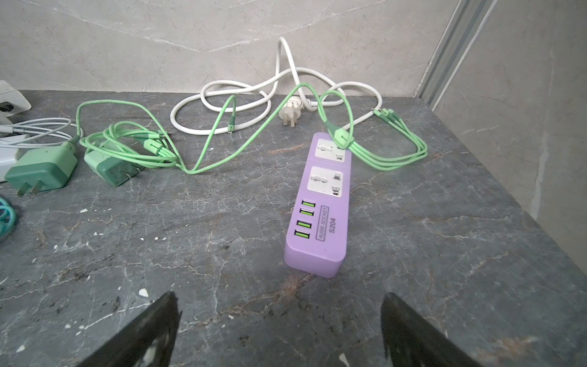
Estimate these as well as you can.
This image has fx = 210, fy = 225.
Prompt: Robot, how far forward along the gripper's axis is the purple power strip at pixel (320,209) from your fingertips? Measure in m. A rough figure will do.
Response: 0.09

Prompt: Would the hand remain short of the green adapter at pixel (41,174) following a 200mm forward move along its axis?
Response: No

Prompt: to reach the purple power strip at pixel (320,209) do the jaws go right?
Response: Yes

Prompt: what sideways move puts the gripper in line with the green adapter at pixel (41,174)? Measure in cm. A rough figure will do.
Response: 25 to the left

